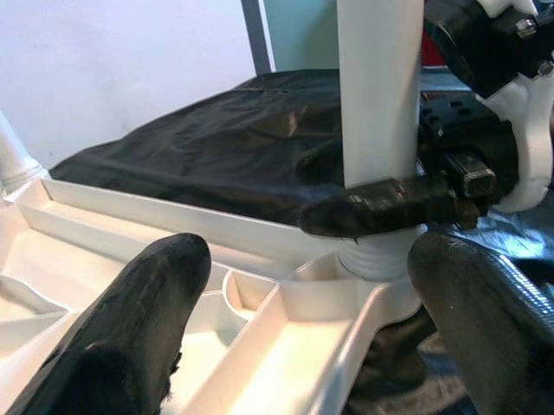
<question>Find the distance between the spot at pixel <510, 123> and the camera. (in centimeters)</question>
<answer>Close to 17.3 centimeters.</answer>
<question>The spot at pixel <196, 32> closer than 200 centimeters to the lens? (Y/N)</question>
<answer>Y.</answer>
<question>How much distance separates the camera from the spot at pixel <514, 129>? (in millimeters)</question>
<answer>It's 172 millimeters away.</answer>
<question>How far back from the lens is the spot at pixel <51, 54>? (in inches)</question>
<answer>24.8 inches, roughly.</answer>
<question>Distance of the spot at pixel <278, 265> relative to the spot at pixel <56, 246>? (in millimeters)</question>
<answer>About 240 millimeters, straight-line.</answer>
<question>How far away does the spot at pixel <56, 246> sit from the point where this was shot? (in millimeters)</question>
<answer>Maybe 349 millimeters.</answer>
